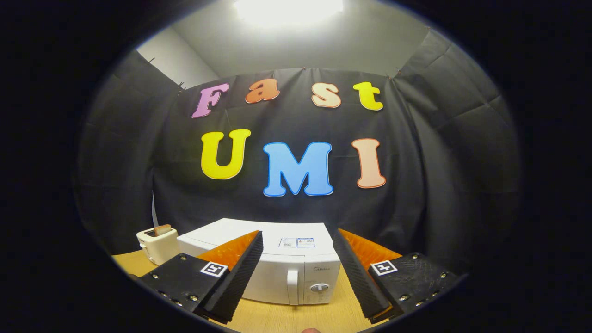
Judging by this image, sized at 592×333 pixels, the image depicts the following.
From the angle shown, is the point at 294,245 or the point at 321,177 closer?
the point at 294,245

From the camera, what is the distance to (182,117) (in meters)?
0.806

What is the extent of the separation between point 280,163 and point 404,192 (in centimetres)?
65.8

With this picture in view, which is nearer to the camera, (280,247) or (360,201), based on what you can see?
(280,247)

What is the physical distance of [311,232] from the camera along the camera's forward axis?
393 mm

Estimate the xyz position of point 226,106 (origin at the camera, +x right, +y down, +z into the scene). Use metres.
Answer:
(-0.482, -0.503, 0.827)

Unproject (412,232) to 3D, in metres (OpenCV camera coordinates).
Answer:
(0.573, 0.353, 0.552)

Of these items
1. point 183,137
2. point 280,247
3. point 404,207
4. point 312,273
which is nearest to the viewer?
point 312,273

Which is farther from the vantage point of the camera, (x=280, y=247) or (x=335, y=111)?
(x=335, y=111)

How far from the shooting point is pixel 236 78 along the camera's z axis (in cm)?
87.3

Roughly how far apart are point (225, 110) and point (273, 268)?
99.3 cm

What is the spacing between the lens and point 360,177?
721 mm

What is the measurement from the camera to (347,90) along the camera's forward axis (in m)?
0.833

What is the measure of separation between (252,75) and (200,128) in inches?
23.51

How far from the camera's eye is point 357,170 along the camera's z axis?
728 millimetres

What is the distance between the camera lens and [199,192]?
27.88 inches

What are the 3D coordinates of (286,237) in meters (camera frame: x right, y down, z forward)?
(-0.034, 0.190, 0.356)

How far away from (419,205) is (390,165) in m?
0.291

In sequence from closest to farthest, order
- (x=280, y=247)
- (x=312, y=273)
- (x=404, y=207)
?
(x=312, y=273)
(x=280, y=247)
(x=404, y=207)

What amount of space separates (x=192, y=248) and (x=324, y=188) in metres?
0.619

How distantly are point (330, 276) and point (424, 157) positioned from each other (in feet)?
2.350

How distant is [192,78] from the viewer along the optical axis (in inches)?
42.39

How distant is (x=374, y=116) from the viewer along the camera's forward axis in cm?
78.6
